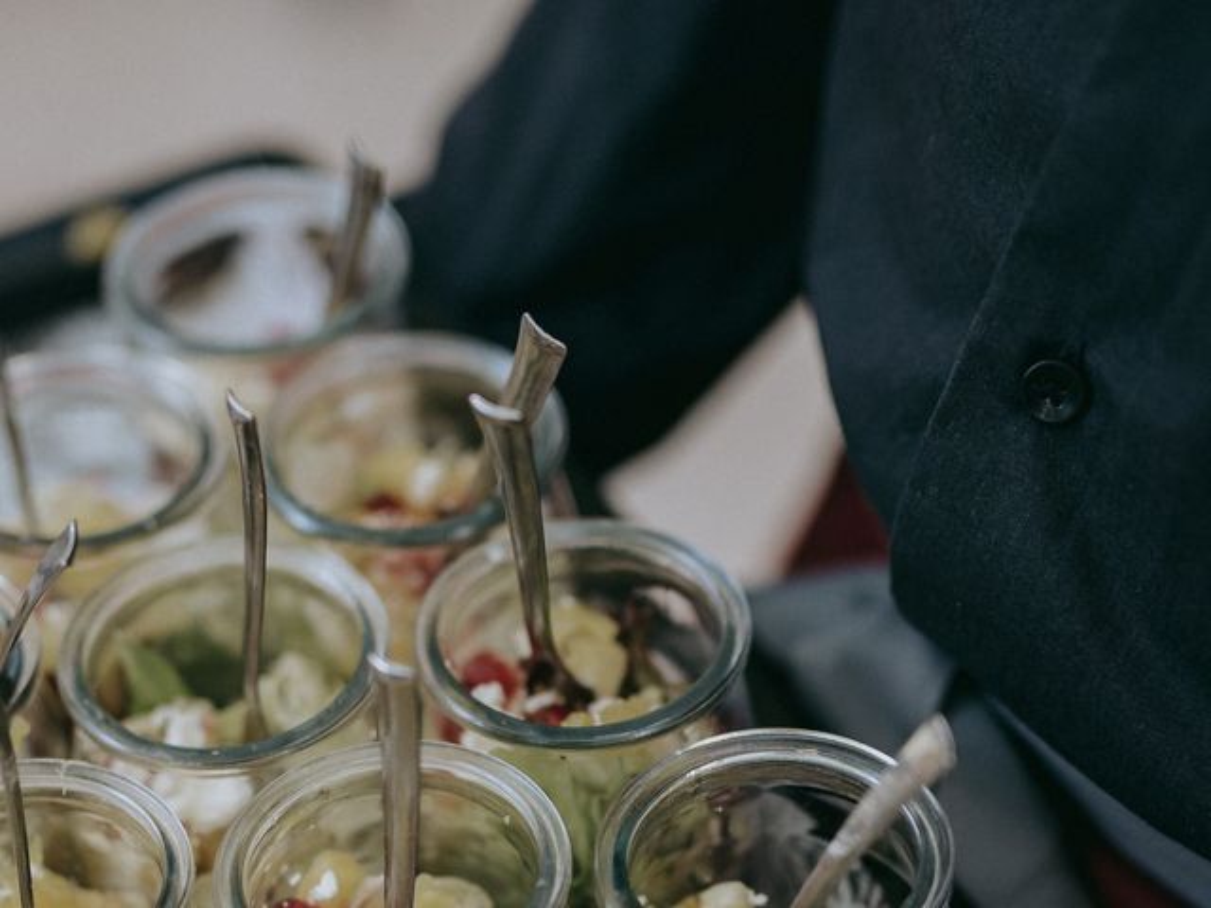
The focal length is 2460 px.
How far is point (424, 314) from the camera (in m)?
0.791
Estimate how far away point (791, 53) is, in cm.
77.9
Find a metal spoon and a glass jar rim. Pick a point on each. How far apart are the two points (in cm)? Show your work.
Metal spoon: at (250, 551), depth ~ 58.0 cm
Glass jar rim: at (587, 538), depth ~ 61.2 cm
Gap across the image ~ 7.9 cm
Depth gap = 61.2 - 58.0 = 3.2 cm
Straight-line distance = sqrt(gap across the image**2 + depth gap**2) = sqrt(7.9**2 + 3.2**2) = 8.5 cm
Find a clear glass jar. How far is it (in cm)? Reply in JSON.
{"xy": [207, 676], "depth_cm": 62.2}
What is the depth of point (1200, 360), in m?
0.529
